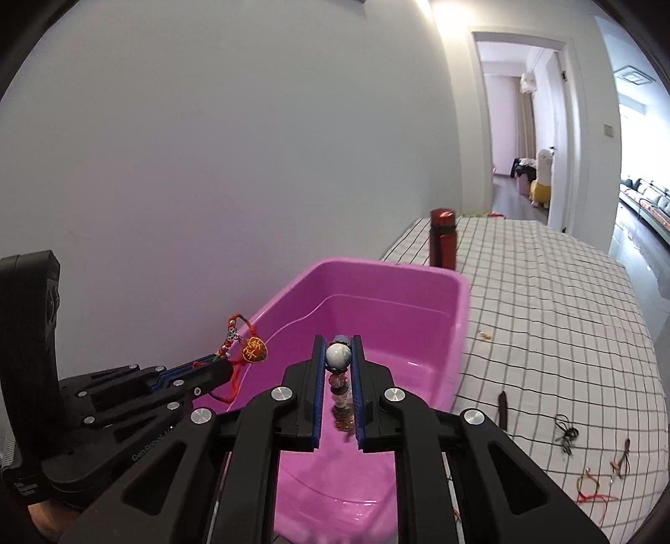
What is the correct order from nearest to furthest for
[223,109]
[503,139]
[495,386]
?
[223,109], [495,386], [503,139]

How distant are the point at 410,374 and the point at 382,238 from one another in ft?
1.474

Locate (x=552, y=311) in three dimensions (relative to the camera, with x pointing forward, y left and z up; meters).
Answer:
(0.441, -0.505, -0.060)

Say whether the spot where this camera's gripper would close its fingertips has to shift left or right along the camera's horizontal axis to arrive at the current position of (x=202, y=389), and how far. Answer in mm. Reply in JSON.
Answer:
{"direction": "left", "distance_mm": 84}

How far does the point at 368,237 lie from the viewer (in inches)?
26.98

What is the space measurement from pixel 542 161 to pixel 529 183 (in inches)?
29.35

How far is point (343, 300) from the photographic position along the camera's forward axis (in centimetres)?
44.5

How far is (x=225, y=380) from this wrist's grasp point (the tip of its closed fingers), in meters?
0.087

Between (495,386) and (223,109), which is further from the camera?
(495,386)

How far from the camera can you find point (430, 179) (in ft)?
3.474

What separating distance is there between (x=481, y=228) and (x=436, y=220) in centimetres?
45.0

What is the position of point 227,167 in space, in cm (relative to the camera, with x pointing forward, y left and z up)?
(31.6, 15.5, 16.9)

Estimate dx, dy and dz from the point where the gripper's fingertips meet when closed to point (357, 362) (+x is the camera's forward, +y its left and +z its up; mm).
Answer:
(-34, -7, 8)

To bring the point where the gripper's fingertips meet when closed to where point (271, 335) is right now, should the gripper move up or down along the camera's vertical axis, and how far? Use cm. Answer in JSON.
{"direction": "down", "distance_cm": 3.2}

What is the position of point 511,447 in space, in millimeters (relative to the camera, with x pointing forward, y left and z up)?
(46, -46, -42)

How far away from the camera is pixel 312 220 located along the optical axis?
0.492 meters

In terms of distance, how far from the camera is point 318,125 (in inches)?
17.34

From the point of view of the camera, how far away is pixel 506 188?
358.7cm

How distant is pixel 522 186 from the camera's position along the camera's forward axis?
10.444 feet

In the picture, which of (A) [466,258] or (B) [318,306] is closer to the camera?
(B) [318,306]

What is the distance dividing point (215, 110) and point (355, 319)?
0.411m

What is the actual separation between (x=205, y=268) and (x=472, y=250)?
2.400ft

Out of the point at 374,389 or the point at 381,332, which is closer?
the point at 374,389

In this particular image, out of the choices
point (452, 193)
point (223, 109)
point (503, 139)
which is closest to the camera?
point (223, 109)

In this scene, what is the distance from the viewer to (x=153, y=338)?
27.2 cm

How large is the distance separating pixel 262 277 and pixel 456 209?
1.703 metres

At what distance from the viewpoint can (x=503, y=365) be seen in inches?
15.06
